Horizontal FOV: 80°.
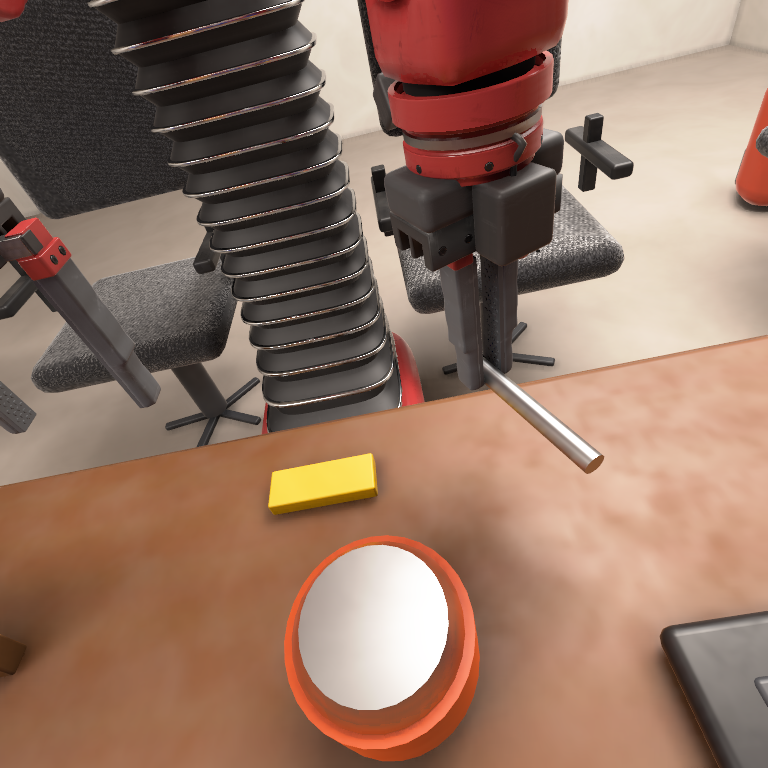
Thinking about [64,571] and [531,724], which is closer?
[531,724]

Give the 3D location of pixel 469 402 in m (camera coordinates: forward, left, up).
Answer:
(0.426, -0.080, -0.017)

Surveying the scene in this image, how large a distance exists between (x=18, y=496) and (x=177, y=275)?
1049 mm

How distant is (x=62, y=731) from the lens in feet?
0.972

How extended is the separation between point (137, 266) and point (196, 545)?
2.770 meters

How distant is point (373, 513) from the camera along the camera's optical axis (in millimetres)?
364

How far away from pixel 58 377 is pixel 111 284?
399mm

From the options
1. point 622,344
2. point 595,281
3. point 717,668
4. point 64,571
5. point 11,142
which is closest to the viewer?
point 717,668

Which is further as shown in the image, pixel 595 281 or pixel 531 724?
pixel 595 281

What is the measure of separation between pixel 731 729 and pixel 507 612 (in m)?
0.117

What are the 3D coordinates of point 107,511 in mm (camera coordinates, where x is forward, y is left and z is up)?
(419, 255, -117)

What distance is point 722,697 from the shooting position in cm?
22.7

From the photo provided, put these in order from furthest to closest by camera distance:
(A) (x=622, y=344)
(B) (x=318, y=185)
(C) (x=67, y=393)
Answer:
(C) (x=67, y=393)
(A) (x=622, y=344)
(B) (x=318, y=185)

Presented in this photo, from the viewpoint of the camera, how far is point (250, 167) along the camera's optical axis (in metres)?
0.867

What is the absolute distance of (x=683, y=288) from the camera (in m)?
1.611

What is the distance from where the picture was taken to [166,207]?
3322 millimetres

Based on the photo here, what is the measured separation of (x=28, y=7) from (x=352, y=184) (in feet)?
6.804

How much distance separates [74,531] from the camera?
0.410m

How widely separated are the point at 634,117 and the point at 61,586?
138.11 inches

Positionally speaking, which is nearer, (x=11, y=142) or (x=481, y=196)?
(x=481, y=196)

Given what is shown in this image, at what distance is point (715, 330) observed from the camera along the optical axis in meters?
1.443

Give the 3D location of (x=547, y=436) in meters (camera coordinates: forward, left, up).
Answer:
(0.270, -0.097, -0.031)

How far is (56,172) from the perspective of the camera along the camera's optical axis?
3.978 feet
